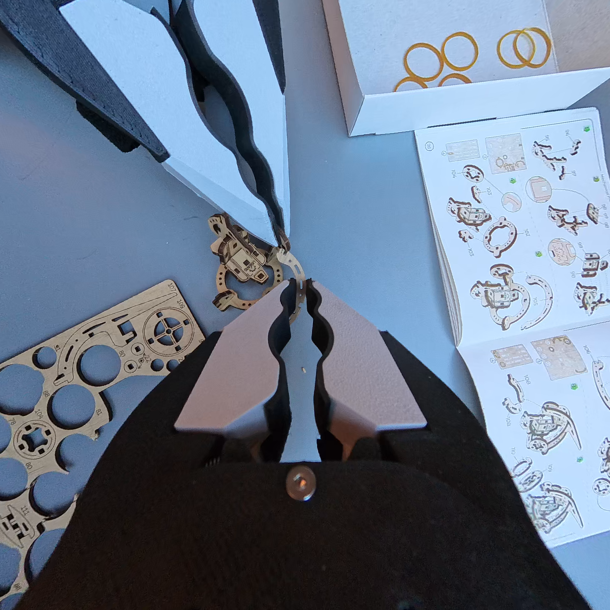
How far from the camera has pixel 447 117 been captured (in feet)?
0.564

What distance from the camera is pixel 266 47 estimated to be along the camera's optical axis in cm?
10.2

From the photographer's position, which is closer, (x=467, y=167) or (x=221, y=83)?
(x=221, y=83)

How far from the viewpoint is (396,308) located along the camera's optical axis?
17.5 centimetres

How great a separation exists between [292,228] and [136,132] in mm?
96

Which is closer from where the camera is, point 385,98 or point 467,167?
point 385,98

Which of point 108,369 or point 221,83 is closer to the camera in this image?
point 221,83

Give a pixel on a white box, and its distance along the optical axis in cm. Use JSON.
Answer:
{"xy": [462, 99], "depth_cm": 15.8}

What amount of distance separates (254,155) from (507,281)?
0.176 m

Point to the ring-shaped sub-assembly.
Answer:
[246, 269]

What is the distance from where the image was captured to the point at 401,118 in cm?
16.5

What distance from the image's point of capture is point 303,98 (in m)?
0.173

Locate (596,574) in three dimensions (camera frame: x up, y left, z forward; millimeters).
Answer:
(-190, -205, 181)

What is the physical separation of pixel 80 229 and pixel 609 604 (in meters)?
0.438

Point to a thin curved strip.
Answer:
[298, 280]

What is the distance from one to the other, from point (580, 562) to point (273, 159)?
330 millimetres

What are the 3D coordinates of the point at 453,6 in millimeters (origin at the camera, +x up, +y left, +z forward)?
(215, -107, 184)

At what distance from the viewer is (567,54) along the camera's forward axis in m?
0.182

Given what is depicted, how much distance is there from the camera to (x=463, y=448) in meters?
0.060

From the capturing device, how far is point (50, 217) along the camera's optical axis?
0.156 metres
